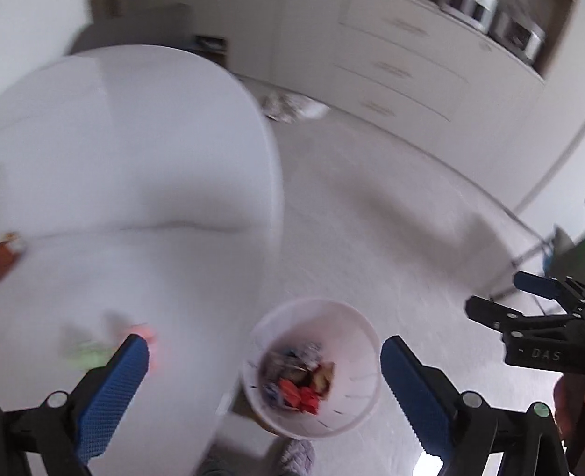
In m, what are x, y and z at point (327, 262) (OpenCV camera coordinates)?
(0.144, 0.097, 1.168)

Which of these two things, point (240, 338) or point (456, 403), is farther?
point (240, 338)

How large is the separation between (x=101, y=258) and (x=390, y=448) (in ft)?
3.509

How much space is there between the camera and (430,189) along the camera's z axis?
5.156ft

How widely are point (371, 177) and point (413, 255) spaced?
488 millimetres

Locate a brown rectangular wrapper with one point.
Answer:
(4, 257)

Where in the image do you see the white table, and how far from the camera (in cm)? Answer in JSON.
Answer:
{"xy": [91, 182], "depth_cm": 29.3}

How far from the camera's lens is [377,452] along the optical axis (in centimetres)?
78.1

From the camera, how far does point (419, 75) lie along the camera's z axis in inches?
54.23

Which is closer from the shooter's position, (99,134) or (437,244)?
(99,134)

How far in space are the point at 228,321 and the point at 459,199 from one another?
177.4 cm

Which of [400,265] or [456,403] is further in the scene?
[400,265]

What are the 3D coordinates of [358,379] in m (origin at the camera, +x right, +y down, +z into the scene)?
(0.139, 0.282, 0.524)

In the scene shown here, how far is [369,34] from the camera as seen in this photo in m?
1.324

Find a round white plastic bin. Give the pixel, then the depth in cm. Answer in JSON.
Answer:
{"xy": [310, 369], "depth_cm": 60.0}

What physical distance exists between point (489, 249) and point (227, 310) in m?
1.694

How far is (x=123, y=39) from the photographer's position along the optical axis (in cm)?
62.2

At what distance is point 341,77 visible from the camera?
1.623 metres

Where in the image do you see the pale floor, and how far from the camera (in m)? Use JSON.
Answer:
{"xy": [386, 219], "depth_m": 1.360}

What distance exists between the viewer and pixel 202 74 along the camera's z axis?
1.555ft

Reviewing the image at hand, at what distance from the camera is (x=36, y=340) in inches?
7.06
